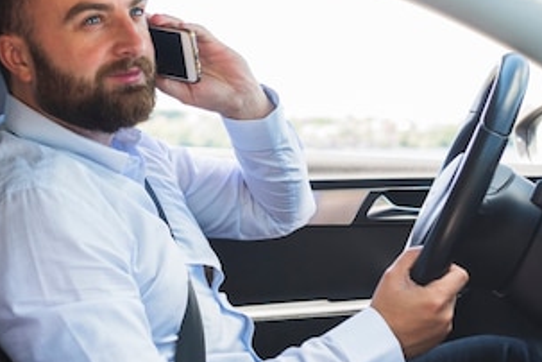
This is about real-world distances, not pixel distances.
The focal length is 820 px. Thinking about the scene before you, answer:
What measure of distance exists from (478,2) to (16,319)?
54.7 inches

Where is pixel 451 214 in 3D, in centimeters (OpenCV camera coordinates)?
(27, 5, 121)

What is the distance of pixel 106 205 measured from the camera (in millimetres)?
1291

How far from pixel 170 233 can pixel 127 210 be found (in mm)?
156

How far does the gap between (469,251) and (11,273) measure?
2.77ft

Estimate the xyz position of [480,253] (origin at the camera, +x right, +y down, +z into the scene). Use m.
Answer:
(0.39, 0.14, 1.54)

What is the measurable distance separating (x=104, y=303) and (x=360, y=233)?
1.25 meters

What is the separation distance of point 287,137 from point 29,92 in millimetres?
578

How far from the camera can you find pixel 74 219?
119 cm

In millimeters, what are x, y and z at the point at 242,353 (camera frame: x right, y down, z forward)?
(-53, 316, 1501)

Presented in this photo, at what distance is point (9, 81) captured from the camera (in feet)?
4.88

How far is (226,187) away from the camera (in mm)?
1916

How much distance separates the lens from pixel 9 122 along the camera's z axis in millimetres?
1433

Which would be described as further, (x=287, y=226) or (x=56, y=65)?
(x=287, y=226)

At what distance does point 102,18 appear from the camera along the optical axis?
1438mm

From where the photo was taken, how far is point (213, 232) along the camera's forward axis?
1943 mm

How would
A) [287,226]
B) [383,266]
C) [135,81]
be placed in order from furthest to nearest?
[383,266], [287,226], [135,81]

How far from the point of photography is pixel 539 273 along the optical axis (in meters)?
1.51

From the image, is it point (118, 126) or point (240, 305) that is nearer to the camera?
point (118, 126)

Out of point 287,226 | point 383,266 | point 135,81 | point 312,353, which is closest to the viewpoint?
point 312,353

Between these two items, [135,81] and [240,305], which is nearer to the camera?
[135,81]

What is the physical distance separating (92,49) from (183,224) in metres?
0.39

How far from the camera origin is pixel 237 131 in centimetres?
176
